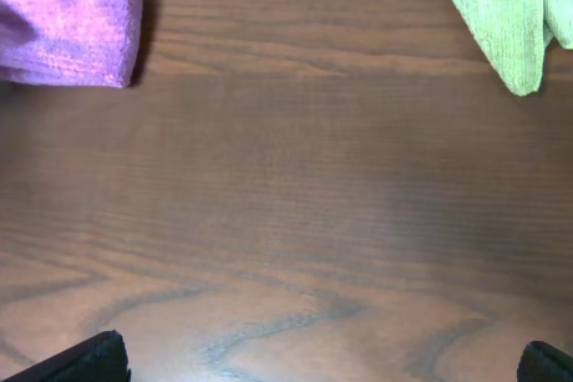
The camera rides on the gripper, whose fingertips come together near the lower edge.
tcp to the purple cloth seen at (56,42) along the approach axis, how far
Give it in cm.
28.8
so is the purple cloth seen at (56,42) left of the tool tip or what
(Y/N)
Y
